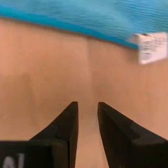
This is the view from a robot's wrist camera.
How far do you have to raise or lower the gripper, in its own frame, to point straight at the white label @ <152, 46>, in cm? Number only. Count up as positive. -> +4.3
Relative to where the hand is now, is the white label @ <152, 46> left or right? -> right
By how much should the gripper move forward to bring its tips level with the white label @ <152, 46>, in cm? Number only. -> 1.3
